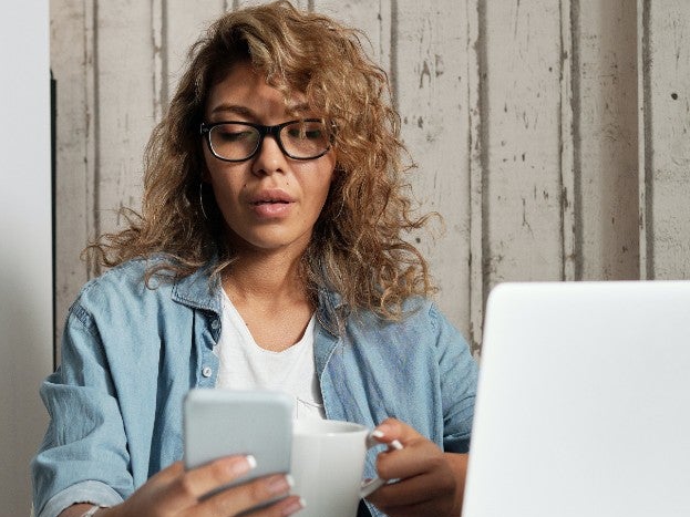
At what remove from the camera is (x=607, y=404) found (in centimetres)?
69

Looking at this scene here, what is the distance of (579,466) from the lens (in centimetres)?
69

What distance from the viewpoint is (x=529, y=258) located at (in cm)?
208

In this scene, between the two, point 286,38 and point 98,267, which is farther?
point 98,267

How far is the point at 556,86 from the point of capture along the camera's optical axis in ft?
6.76

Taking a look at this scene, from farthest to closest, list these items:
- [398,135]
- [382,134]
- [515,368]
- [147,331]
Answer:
[398,135] > [382,134] > [147,331] > [515,368]

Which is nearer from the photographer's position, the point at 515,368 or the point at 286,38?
the point at 515,368

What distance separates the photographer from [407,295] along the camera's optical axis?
5.21 feet

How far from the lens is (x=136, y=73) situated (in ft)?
7.47

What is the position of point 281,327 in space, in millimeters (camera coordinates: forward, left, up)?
(1499, 97, -106)

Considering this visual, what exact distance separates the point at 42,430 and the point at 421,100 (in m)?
1.07

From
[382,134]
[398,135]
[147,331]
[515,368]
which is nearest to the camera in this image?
[515,368]

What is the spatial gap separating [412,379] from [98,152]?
113 cm

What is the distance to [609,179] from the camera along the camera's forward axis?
6.63 feet

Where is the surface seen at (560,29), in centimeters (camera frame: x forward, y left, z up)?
(206, -45, 48)

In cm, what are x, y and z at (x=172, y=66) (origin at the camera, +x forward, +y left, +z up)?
(226, 40, 44)

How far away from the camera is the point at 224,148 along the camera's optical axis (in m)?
1.41

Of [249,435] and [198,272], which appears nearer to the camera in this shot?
[249,435]

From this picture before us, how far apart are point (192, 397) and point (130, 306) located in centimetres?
69

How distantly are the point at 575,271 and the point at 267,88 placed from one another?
0.91 meters

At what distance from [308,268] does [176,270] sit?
0.23 metres

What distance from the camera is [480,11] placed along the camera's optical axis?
82.9 inches

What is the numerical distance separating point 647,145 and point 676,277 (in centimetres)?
25
